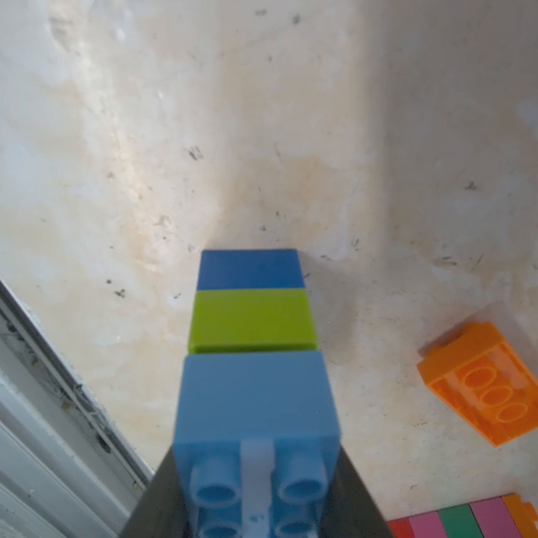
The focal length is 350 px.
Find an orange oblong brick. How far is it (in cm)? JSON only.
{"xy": [474, 371], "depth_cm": 13.2}
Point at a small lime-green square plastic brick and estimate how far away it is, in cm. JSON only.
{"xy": [242, 321], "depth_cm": 8.8}
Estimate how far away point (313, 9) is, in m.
0.079
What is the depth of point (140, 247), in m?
0.110
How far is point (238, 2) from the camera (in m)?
0.078
